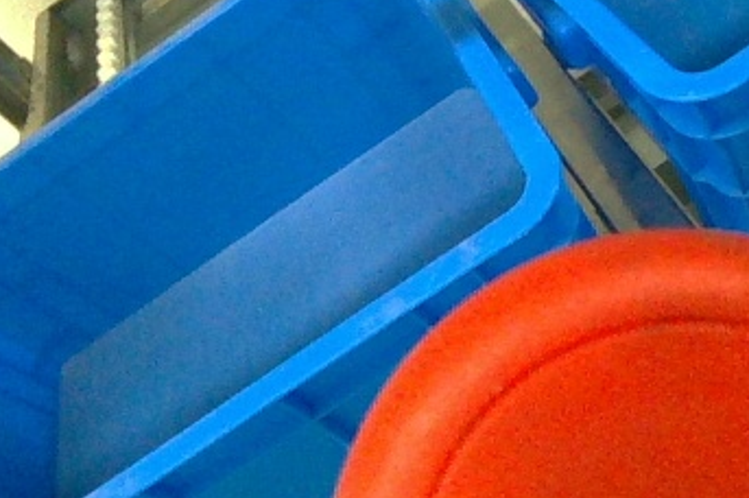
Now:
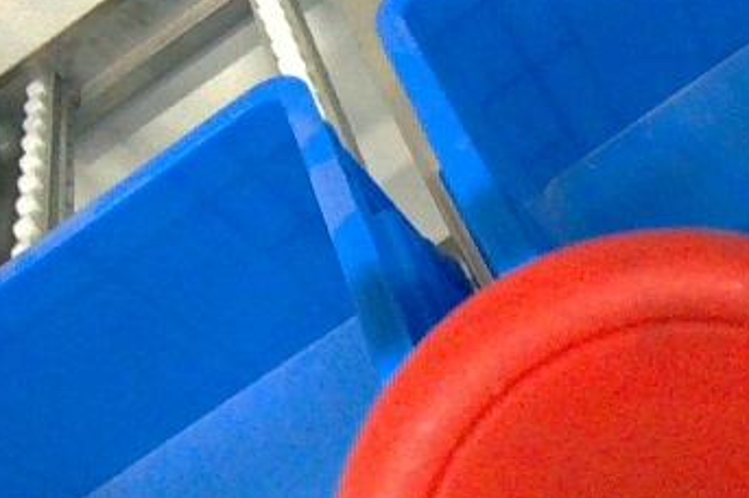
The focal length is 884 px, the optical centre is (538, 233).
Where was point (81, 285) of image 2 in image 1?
[204, 73]
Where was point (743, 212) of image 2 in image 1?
[718, 22]
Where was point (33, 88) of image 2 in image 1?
[102, 1]
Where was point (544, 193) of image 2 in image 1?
hidden
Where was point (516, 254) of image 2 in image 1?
out of view
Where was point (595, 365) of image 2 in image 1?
moved
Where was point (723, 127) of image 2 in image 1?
out of view
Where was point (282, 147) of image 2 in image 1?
out of view
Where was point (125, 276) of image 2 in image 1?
[237, 68]
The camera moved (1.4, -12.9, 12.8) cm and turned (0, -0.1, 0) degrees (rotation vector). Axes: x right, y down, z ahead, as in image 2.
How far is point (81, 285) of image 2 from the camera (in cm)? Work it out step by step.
Same point in image 1: (204, 73)
Lens distortion: small
Corrected for the turn = (204, 73) rotated by (0, 0.1, 0) degrees = (206, 73)
Shift in y = 73 - 285 = -212 px
Pixels from centre = 73 - 233 = -160 px
Depth = (focal length * move down - pixels from centre * move ahead) / shift = (884 * (-12.9) - (-160) * 12.8) / (-212) = (-11403.6 - (-2048)) / (-212) = -9355.6 / (-212) = 44.1 cm
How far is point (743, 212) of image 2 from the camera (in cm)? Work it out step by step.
Same point in image 1: (718, 22)
Lens distortion: small
Corrected for the turn = (718, 22) rotated by (0, 0.1, 0) degrees = (720, 22)
Shift in y = 22 - 212 = -190 px
Pixels from centre = 22 - 233 = -211 px
Depth = (focal length * move down - pixels from centre * move ahead) / shift = (884 * (-12.9) - (-211) * 12.8) / (-190) = (-11403.6 - (-2700.8)) / (-190) = -8702.8 / (-190) = 45.8 cm
